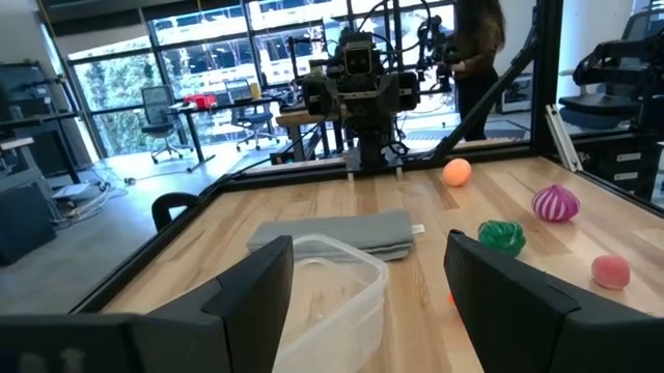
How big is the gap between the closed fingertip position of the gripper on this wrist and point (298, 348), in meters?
0.132

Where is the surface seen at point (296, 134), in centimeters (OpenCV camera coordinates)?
(-24.7, -35.3, 211.7)

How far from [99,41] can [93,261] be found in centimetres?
323.0

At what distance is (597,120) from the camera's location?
1.737 m

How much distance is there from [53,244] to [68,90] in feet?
6.496

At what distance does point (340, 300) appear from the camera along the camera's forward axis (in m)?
0.381

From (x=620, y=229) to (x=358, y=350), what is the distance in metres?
0.393

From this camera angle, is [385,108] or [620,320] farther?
[385,108]

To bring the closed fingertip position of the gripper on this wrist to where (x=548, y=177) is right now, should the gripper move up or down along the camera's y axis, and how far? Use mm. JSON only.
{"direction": "up", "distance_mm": 42}

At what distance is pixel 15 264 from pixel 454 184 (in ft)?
10.623

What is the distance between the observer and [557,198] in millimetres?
452

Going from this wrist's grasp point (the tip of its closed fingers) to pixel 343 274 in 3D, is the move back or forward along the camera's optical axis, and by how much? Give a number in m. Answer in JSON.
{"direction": "forward", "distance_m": 0.235}

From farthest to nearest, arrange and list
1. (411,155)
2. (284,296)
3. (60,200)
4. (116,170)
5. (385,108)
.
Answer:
1. (116,170)
2. (60,200)
3. (411,155)
4. (385,108)
5. (284,296)

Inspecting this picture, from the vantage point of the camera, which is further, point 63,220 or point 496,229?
point 63,220

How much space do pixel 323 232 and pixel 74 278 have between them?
241.1 centimetres

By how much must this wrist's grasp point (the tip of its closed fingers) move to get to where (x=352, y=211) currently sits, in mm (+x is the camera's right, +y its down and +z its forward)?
(20, 20, 493)

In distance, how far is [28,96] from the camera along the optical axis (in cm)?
344.9

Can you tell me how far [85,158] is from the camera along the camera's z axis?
168.63 inches

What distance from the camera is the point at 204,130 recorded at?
427.5 centimetres

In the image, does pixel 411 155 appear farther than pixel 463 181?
Yes

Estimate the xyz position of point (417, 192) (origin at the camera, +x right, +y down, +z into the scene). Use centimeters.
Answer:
(15.7, 0.4, 64.3)

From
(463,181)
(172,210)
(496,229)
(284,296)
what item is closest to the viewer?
(284,296)

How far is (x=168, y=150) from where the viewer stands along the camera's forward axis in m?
4.340

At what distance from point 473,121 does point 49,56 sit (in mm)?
5127

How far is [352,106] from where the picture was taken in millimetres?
581

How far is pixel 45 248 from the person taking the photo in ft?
8.815

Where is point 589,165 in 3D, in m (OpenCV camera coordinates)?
(0.541, -0.053, 0.708)
